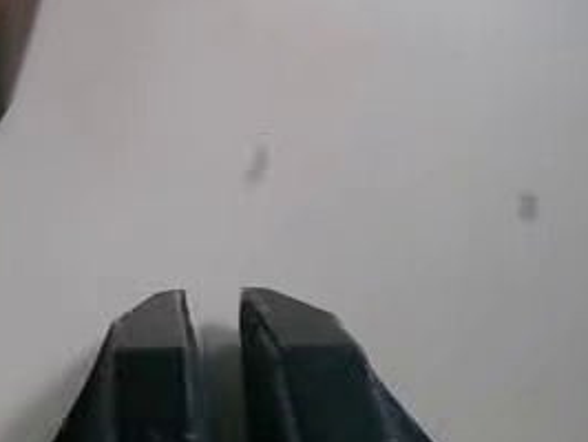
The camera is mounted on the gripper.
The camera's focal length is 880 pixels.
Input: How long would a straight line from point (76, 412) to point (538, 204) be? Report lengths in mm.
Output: About 74mm apart.
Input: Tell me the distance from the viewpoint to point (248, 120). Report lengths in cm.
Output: Somewhere near 12.5cm.
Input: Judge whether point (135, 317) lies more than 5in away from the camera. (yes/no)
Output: no
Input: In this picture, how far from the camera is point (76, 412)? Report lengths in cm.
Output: About 7.7cm from the camera.
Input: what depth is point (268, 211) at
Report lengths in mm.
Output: Approximately 116mm.
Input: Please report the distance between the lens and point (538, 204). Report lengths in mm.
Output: Maybe 126mm.
